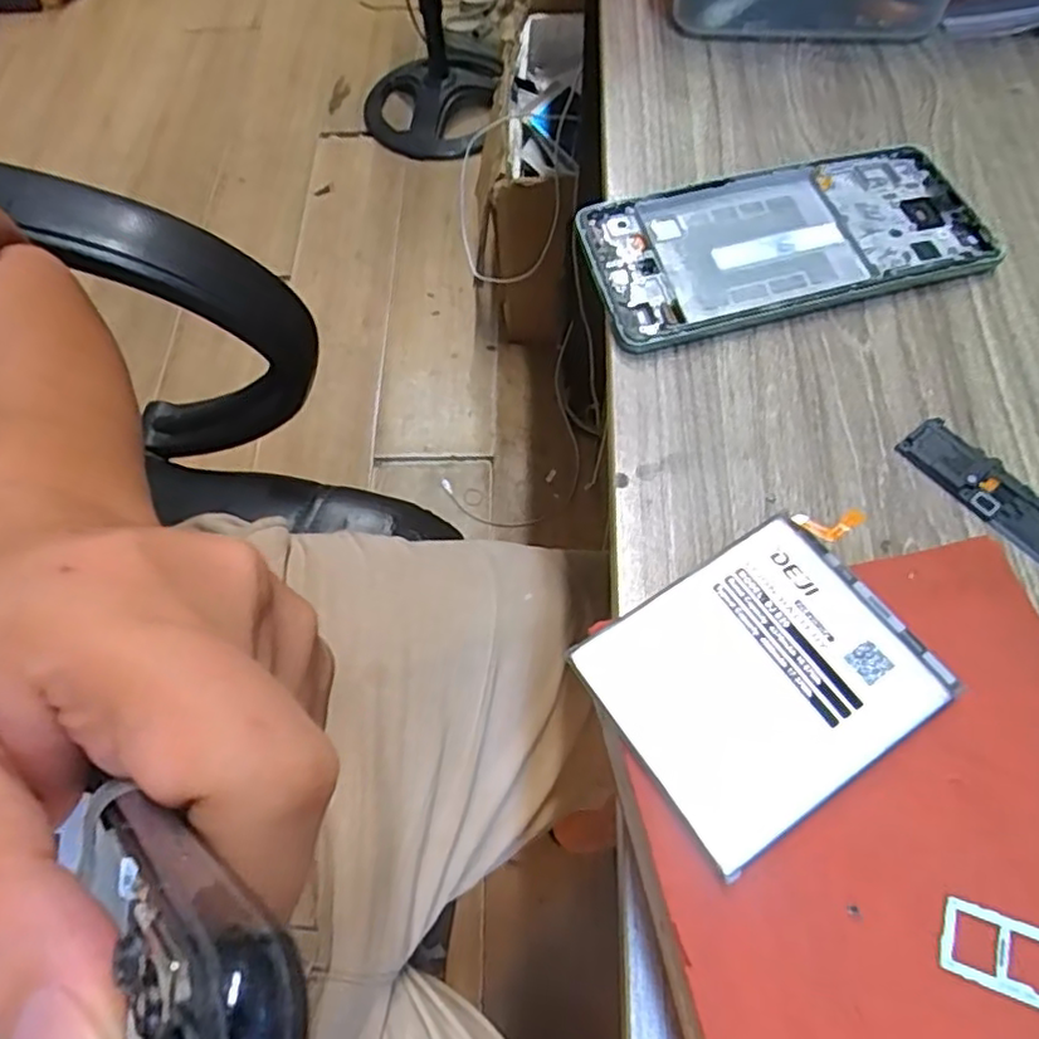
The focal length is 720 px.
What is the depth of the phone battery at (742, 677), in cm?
17.7
